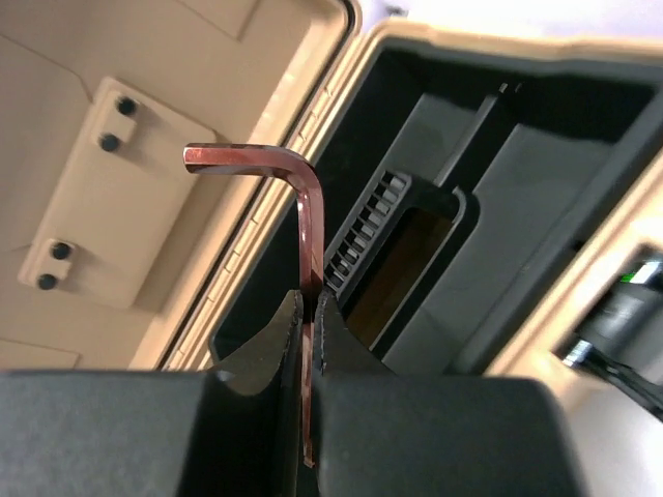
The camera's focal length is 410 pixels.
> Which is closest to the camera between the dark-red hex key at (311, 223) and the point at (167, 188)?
The dark-red hex key at (311, 223)
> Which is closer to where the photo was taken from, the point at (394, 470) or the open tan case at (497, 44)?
The point at (394, 470)
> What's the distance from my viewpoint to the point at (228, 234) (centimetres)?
About 33.6 cm
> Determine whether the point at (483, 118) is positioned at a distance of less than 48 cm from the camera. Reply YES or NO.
YES
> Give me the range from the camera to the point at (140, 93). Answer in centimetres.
About 28.0 cm
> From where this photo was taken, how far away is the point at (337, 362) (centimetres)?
About 8.3 cm
